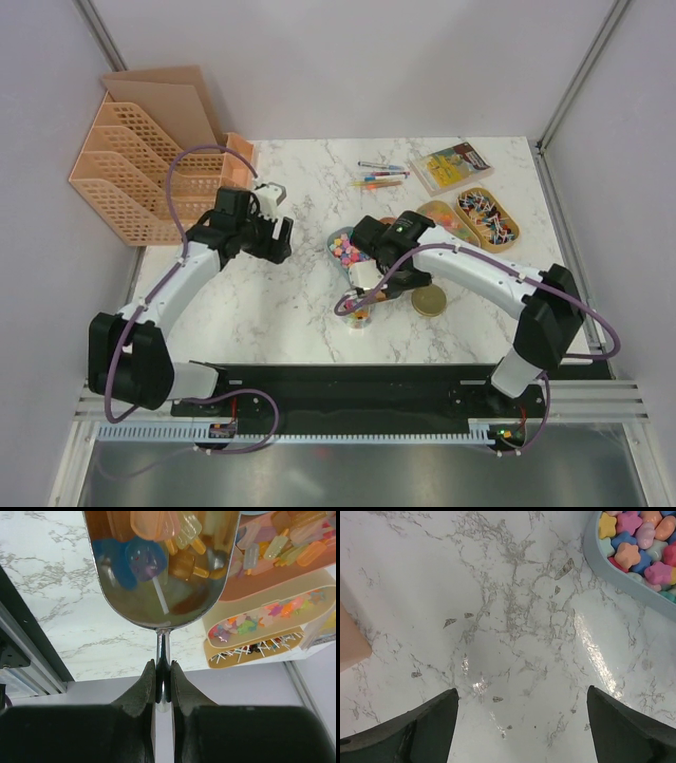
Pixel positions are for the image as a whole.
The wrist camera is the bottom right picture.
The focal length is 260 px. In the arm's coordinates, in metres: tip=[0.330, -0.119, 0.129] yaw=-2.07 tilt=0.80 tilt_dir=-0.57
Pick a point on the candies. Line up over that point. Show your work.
Candies: at (664, 543)
Where the gripper would land: (515, 671)
Error right in the image ≈ 0.142 m
Error up in the image ≈ 0.123 m
Image right, in the arm's axes = (cos(yaw), sin(yaw)) = (cos(-2.07), sin(-2.07)) = (-0.479, -0.878)
Image up, in the arm's axes = (-sin(yaw), cos(yaw)) = (0.878, -0.479)
Move = error right · image right + error up · image up = 0.142 · (-0.479, -0.878) + 0.123 · (0.878, -0.479) = (0.040, -0.184) m
Goal = tip + move = (0.330, -0.119) + (0.040, -0.184) = (0.370, -0.303) m
Length of the move = √(0.040² + (-0.184)²) = 0.188 m
Lined up to begin with (within 0.02 m)? 0.188 ≥ 0.02, so no
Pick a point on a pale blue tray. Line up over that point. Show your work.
Pale blue tray: at (595, 542)
Where the gripper would land: (515, 671)
Error right in the image ≈ 0.069 m
Error up in the image ≈ 0.116 m
Image right, in the arm's axes = (cos(yaw), sin(yaw)) = (cos(-2.07), sin(-2.07)) = (-0.479, -0.878)
Image up, in the arm's axes = (-sin(yaw), cos(yaw)) = (0.878, -0.479)
Move = error right · image right + error up · image up = 0.069 · (-0.479, -0.878) + 0.116 · (0.878, -0.479) = (0.069, -0.116) m
Goal = tip + move = (0.330, -0.119) + (0.069, -0.116) = (0.399, -0.235) m
Length of the move = √(0.069² + (-0.116)²) = 0.135 m
Lined up to begin with (within 0.02 m)? 0.135 ≥ 0.02, so no
